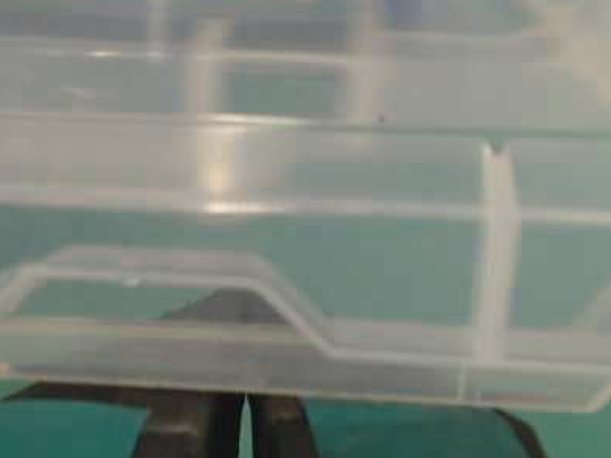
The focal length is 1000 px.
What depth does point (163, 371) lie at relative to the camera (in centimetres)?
10.4

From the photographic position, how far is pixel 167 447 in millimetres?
83

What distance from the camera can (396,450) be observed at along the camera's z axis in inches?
3.33

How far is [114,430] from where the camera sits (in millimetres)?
84

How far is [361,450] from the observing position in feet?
0.278

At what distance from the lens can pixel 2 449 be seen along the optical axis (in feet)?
0.265

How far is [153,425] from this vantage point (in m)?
0.087
